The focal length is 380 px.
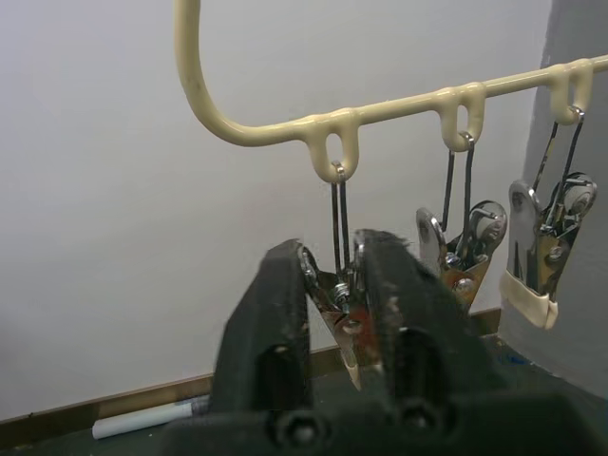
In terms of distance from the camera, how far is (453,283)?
0.171 metres

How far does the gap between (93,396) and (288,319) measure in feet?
3.268

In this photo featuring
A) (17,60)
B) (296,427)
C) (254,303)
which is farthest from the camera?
(17,60)

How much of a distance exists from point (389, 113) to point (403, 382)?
5.08 inches

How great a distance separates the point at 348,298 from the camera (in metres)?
0.114

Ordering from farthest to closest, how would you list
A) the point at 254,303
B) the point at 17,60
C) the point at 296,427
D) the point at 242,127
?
the point at 17,60 > the point at 242,127 > the point at 254,303 > the point at 296,427

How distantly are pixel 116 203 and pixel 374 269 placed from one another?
27.75 inches

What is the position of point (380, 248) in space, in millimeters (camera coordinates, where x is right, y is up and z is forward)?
(18, -6, 89)

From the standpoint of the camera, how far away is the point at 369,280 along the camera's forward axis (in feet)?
0.270

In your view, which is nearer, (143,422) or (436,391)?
(436,391)

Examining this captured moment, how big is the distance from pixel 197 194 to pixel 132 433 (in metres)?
0.587

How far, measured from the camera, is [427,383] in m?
0.066

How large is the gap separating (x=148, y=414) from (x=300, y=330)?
957mm

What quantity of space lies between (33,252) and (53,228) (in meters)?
0.066

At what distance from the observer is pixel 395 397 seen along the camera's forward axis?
0.068m

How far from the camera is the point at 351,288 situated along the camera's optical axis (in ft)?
0.366

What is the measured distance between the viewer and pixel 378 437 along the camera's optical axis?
0.050 meters

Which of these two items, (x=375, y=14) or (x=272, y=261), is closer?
(x=272, y=261)

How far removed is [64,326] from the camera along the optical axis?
2.514ft

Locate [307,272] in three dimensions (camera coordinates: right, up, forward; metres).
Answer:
(0.001, -0.012, 0.097)

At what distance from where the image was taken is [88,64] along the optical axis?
0.592m

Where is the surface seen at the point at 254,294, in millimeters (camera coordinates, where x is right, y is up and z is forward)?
(-11, -15, 80)

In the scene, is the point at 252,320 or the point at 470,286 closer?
the point at 252,320
